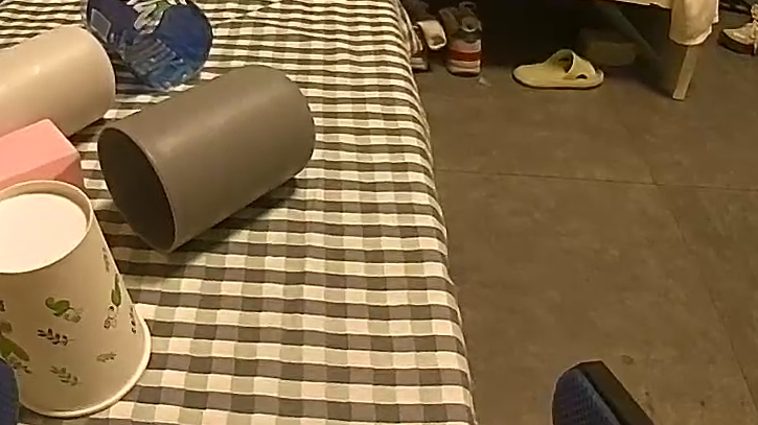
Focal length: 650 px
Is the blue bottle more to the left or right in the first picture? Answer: left
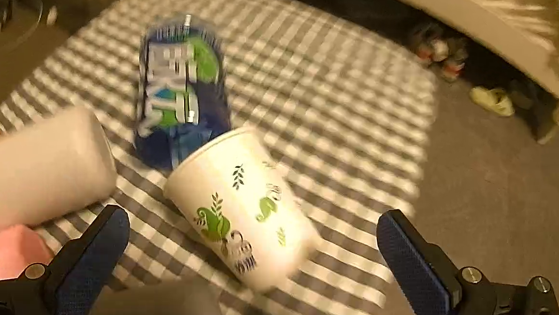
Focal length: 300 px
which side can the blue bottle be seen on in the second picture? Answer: left
